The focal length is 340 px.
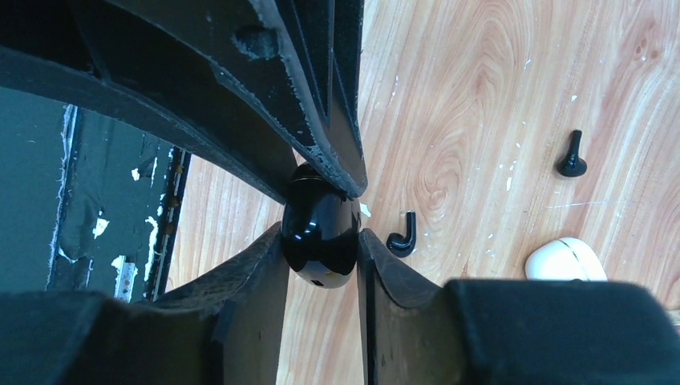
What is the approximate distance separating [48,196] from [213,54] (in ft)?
0.753

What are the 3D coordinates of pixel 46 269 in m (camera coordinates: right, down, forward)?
(-0.193, 0.052, 0.227)

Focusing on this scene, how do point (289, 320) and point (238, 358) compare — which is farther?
point (289, 320)

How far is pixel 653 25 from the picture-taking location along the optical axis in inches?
8.75

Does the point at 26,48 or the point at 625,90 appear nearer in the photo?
the point at 26,48

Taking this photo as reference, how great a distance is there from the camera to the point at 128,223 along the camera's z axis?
0.751ft

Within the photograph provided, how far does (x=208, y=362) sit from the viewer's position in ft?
0.200

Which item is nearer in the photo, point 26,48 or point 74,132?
point 26,48

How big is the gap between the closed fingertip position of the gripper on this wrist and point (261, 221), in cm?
9.3

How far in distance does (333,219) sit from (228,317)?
0.056 meters

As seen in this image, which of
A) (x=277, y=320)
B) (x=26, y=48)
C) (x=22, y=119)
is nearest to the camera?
(x=26, y=48)

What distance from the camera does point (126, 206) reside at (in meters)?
0.227

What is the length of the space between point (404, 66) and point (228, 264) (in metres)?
0.175

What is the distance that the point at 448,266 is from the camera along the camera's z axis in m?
0.240

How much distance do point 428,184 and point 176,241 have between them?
17.4cm

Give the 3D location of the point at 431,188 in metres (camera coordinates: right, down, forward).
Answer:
(0.064, -0.001, 0.232)

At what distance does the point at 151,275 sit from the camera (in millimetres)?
236

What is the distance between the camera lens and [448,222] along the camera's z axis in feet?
0.774

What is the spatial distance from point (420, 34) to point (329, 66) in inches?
6.13

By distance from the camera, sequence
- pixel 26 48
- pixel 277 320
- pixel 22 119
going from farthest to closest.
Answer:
pixel 22 119 → pixel 277 320 → pixel 26 48

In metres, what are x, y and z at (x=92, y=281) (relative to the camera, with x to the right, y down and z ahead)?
(-0.167, 0.063, 0.234)

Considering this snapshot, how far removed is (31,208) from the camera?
0.728 feet

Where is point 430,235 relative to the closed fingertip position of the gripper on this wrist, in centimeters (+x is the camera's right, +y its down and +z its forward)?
(7.0, 1.3, 8.7)

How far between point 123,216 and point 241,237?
79 millimetres

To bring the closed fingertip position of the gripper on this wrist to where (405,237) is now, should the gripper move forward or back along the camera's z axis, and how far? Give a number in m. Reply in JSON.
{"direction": "forward", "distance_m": 0.084}

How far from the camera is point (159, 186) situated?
8.92 inches

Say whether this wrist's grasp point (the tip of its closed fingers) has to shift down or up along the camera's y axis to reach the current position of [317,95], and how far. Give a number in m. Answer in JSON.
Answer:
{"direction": "up", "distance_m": 0.042}
